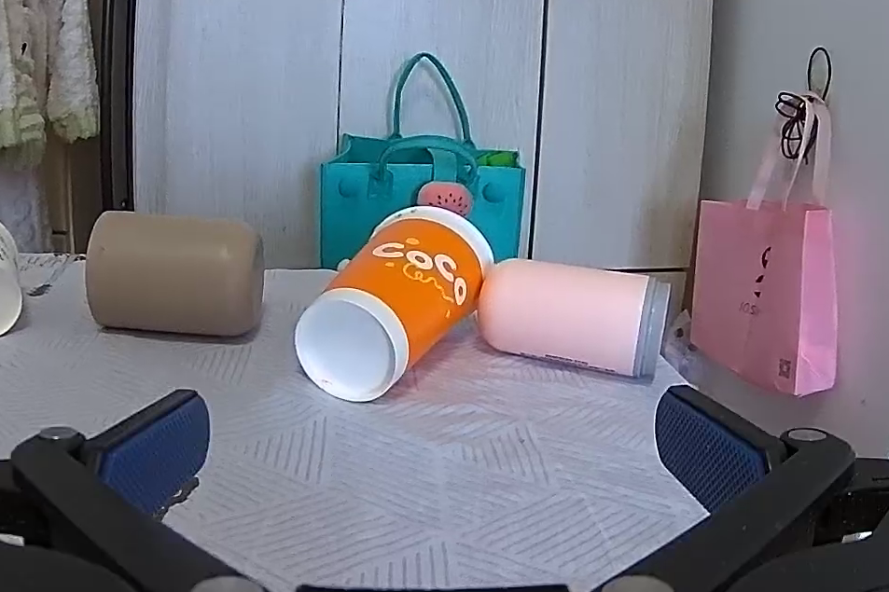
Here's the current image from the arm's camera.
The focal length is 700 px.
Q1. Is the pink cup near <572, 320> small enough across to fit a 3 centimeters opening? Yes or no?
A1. no

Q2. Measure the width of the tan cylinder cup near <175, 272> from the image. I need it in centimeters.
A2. 7.1 centimeters

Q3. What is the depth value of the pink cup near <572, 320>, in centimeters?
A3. 38.8 centimeters

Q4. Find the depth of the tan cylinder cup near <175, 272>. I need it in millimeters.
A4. 381 millimeters

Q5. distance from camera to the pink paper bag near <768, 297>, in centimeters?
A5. 89.9 centimeters

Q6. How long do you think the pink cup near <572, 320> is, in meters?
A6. 0.108 meters

